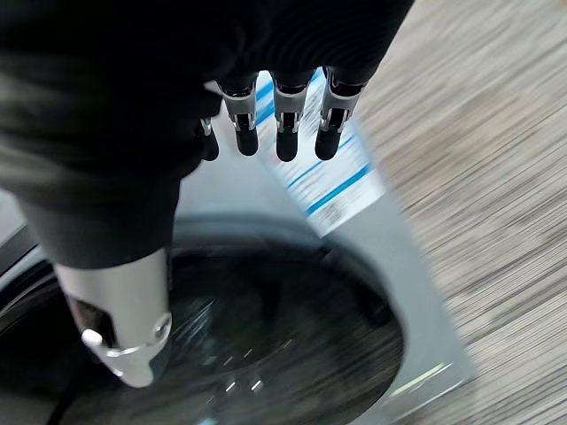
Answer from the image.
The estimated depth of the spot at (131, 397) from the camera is 27.1 cm.
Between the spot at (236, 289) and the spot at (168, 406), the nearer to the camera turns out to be the spot at (236, 289).
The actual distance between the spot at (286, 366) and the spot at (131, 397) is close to 15.3 cm.
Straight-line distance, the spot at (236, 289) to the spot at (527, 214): 81.4 cm.
